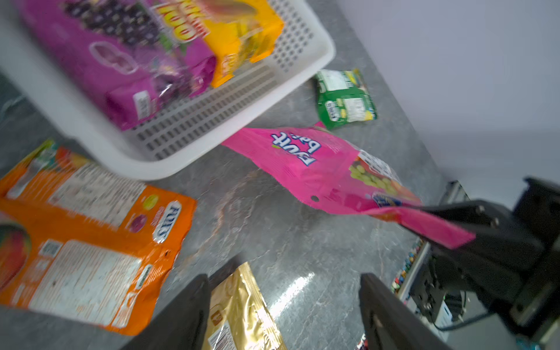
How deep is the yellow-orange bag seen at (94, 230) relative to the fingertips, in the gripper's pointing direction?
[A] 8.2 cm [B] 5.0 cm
[A] 8.2 cm
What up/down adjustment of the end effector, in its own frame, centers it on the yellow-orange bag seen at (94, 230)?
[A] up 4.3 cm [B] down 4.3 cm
[B] down 4.3 cm
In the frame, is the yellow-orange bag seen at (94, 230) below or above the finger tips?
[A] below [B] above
[B] above
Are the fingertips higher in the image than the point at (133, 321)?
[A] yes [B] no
[A] yes
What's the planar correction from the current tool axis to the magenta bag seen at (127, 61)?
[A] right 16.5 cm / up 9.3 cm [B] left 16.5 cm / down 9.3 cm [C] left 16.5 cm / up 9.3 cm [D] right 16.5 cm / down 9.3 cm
[C] left 16.5 cm / up 9.3 cm
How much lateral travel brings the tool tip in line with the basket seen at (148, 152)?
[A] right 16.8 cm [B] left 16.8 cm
[B] left 16.8 cm
